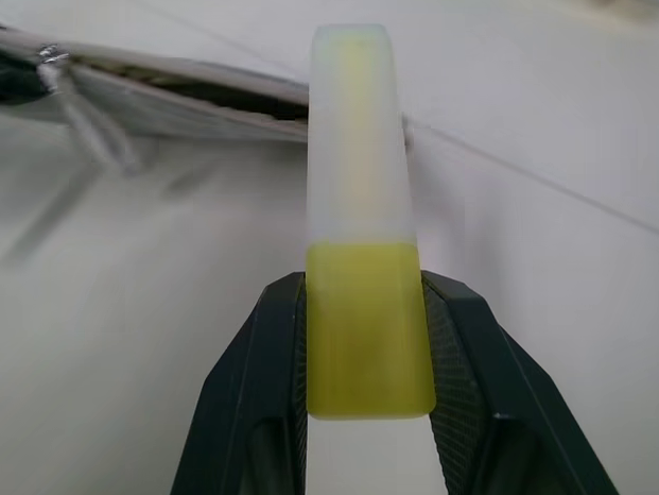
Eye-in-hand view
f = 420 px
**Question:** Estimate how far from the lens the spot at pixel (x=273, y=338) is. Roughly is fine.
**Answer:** 0.07 m.

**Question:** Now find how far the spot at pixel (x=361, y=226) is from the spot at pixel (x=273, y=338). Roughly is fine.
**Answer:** 0.04 m.

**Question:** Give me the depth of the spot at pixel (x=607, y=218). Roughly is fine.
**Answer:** 0.24 m.

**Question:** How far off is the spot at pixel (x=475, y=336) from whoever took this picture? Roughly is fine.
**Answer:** 0.07 m.

